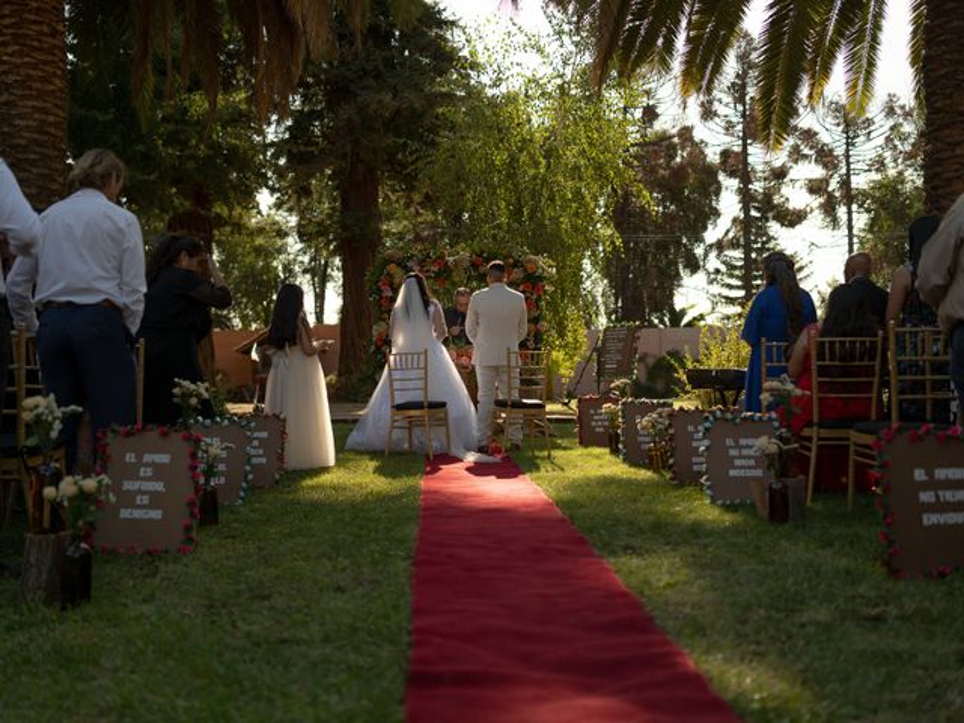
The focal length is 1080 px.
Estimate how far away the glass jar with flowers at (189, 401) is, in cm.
682.8
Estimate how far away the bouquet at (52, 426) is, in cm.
451.6
